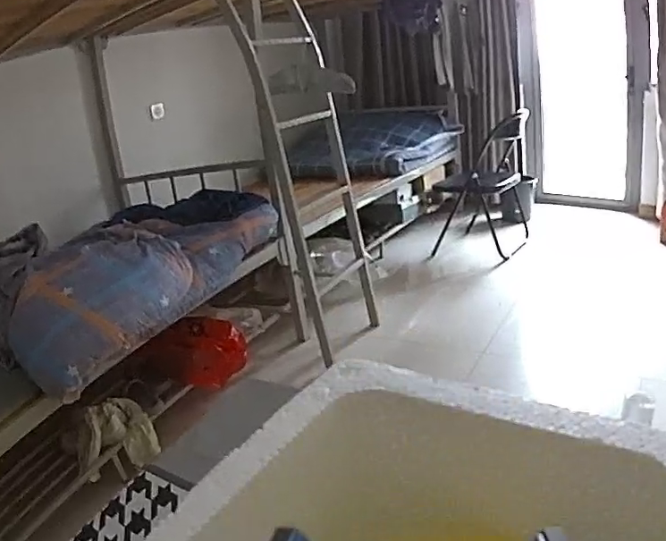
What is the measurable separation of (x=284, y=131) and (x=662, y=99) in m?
2.390

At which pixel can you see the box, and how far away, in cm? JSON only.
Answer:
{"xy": [512, 409], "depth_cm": 19.2}

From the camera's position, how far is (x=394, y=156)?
2.964 m

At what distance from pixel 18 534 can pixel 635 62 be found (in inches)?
153.38

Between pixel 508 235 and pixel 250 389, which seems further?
pixel 508 235

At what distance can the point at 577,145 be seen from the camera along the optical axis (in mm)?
3384

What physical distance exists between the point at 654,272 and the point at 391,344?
1.443 meters

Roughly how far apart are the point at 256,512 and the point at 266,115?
65.53 inches

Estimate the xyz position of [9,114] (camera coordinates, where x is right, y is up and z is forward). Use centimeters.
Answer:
(-137.5, 73.5, 198.1)

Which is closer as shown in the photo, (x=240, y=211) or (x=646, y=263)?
(x=240, y=211)

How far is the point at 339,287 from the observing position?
264.9 centimetres

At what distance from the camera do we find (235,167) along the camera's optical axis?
2145 mm

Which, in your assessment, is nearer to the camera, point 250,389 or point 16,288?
point 250,389

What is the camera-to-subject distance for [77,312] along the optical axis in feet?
3.887

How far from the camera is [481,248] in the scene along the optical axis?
115.17 inches

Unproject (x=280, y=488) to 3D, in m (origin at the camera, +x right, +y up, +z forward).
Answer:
(-0.022, -0.082, 0.197)

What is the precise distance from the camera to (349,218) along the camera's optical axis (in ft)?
7.010

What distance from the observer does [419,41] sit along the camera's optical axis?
11.471 ft
